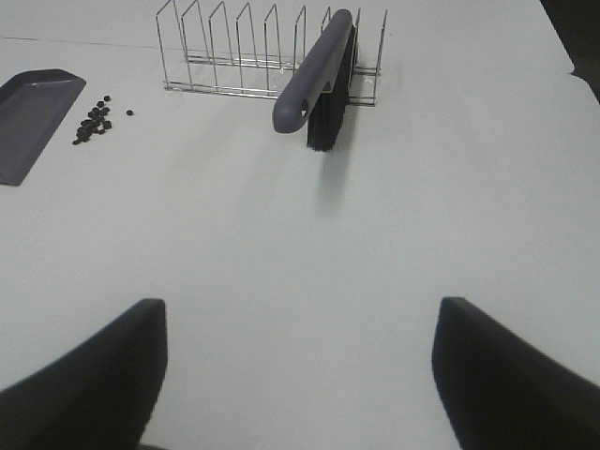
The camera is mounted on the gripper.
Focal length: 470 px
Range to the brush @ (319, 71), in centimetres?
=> About 43.9 centimetres
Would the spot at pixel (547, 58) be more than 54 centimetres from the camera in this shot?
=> Yes
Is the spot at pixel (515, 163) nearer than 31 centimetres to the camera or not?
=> No
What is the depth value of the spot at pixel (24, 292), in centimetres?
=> About 42.0 centimetres
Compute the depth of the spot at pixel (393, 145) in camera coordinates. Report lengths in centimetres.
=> About 57.6 centimetres
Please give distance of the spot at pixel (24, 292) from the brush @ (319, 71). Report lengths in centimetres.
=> About 33.1 centimetres
